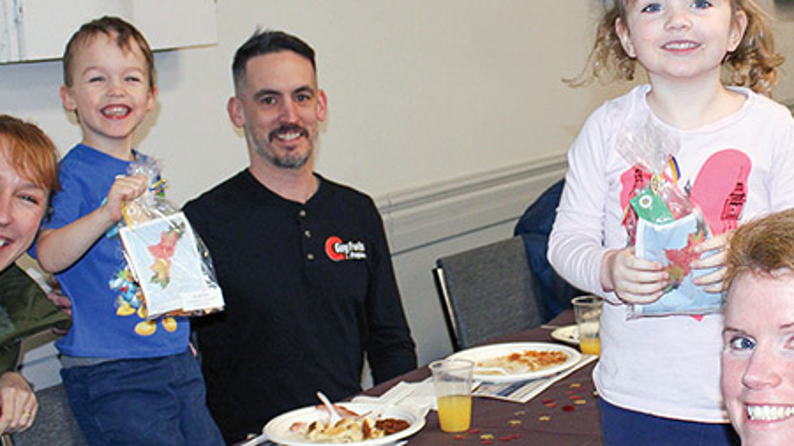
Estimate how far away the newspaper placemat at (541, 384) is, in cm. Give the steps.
Endpoints: (473, 393), (595, 359)
Actual size ≈ 29.3 cm
Size in pixels = √((595 − 473)² + (393 − 359)²) = 127 px
Focal length ≈ 1290 px
Distance from the camera = focal length × actual size / size in pixels = 1290 × 29.3 / 127 = 297.6 cm
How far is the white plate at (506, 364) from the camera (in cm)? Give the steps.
Endpoints: (447, 359), (578, 351)
Actual size ≈ 32.9 cm
Size in pixels = √((578 − 447)² + (359 − 351)²) = 131 px
Distance from the camera = focal length × actual size / size in pixels = 1290 × 32.9 / 131 = 324.0 cm
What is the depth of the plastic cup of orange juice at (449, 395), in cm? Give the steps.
Endpoints: (450, 357), (453, 433)
Actual size ≈ 15.5 cm
Size in pixels = √((453 − 450)² + (433 − 357)²) = 76 px
Distance from the camera = focal length × actual size / size in pixels = 1290 × 15.5 / 76 = 263.1 cm
